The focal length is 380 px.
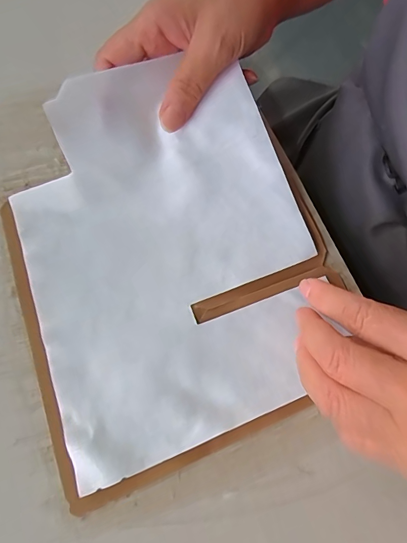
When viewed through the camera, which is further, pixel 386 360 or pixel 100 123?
pixel 100 123

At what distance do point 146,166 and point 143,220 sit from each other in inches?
1.50

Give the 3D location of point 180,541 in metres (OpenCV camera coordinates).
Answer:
(-0.010, 0.137, 0.210)

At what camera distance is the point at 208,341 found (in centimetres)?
23.9

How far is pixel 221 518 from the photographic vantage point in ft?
0.703

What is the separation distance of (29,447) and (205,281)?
5.12 inches

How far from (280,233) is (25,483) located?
0.652 feet

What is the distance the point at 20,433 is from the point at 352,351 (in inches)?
7.08

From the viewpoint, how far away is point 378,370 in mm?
167

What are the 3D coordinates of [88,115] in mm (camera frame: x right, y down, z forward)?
(-73, -101, 239)

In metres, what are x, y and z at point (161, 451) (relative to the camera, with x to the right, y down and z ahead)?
(-0.022, 0.096, 0.219)

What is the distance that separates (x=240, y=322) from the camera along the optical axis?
0.797 ft

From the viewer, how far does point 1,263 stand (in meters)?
0.251

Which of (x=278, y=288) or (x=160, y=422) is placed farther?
(x=278, y=288)

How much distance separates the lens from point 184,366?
0.768 ft

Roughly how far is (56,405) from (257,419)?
11.3 cm

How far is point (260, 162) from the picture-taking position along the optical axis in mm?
248

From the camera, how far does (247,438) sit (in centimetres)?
22.5

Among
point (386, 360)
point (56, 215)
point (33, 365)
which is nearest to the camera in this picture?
point (386, 360)

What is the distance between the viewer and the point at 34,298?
243 millimetres

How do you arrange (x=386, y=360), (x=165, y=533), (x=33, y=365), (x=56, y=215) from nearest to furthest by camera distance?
(x=386, y=360) < (x=165, y=533) < (x=33, y=365) < (x=56, y=215)

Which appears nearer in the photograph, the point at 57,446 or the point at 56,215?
the point at 57,446

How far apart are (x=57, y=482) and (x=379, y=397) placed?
0.556ft
